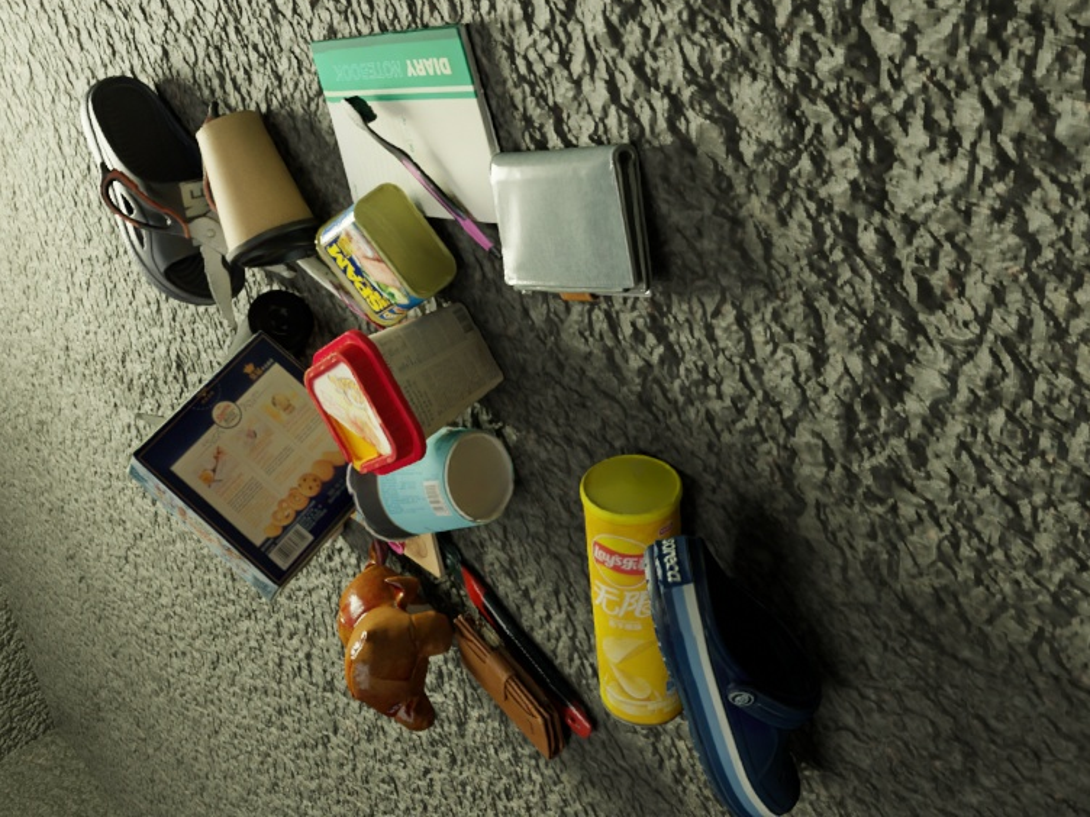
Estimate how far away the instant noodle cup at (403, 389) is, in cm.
108.7
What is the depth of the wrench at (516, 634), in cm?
125.1
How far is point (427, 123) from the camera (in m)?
1.030
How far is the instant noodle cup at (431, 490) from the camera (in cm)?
115.0
